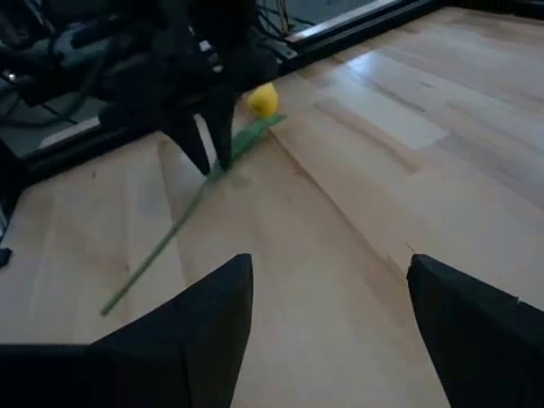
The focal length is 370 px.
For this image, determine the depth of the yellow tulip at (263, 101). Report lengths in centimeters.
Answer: About 46.2 cm from the camera.
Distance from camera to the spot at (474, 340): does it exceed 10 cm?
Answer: No.
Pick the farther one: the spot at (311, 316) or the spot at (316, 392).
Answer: the spot at (311, 316)
